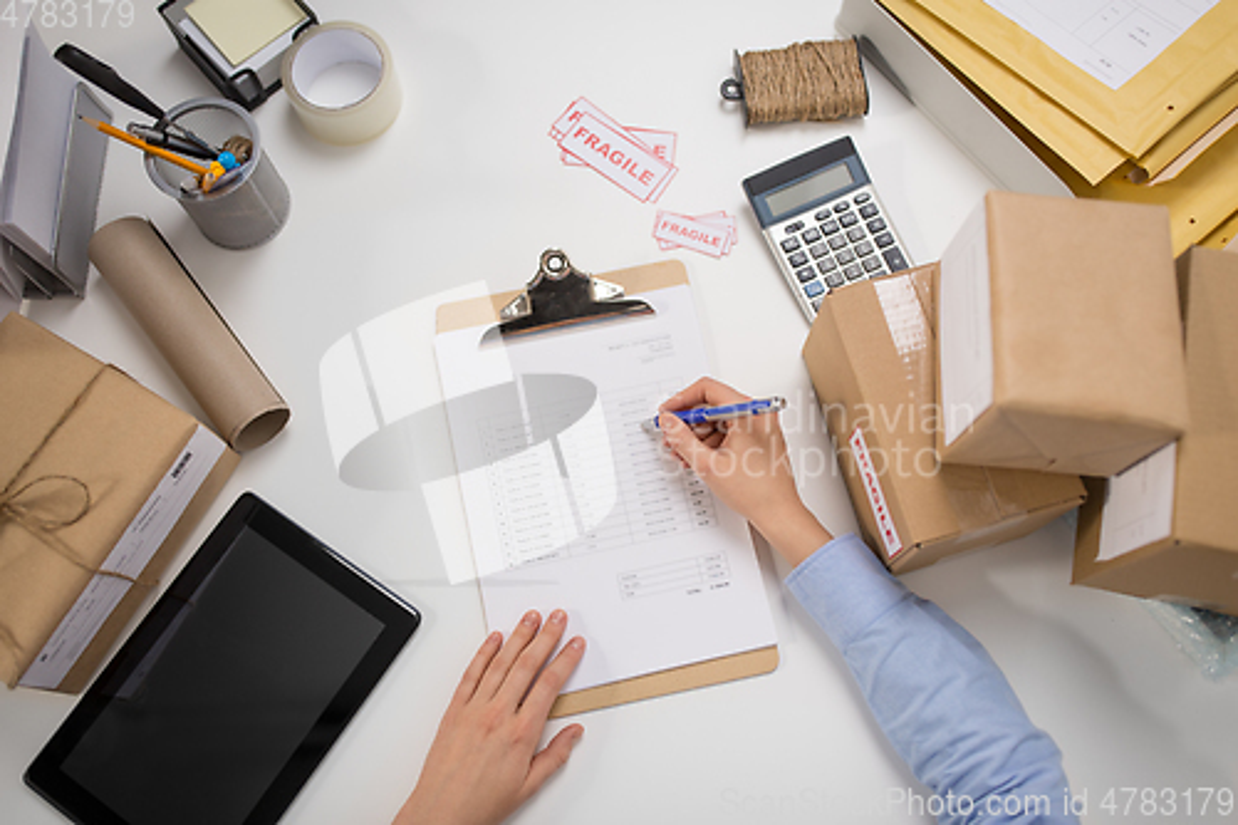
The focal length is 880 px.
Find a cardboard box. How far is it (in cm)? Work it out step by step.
Pixel: (902, 432)
Edges: (833, 293), (976, 546)
Size in the image = sqrt((976 - 833)^2 + (546 - 293)^2) = 291 px
Real size: about 18.7 cm
Depth = focal length * real size / size in the image = 880 * 18.7 / 291 = 56.5 cm
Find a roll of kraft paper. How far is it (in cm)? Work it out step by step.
Pixel: (189, 333)
Edges: (110, 224), (268, 439)
Size in the image = sqrt((268 - 110)^2 + (439 - 224)^2) = 267 px
Real size: about 19.5 cm
Depth = focal length * real size / size in the image = 880 * 19.5 / 267 = 64.3 cm
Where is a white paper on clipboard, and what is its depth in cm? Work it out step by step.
Pixel: (600, 494)
Edges: (526, 340), (679, 662)
Size in the image = sqrt((679 - 526)^2 + (662 - 340)^2) = 357 px
Real size: about 26.0 cm
Depth = focal length * real size / size in the image = 880 * 26.0 / 357 = 64.1 cm
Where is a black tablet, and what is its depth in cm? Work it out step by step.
Pixel: (229, 682)
Edges: (70, 816), (362, 573)
Size in the image = sqrt((362 - 70)^2 + (816 - 573)^2) = 380 px
Real size: about 26.0 cm
Depth = focal length * real size / size in the image = 880 * 26.0 / 380 = 60.2 cm
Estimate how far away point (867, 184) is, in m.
0.688
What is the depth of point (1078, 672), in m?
0.611
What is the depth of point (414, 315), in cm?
69.2
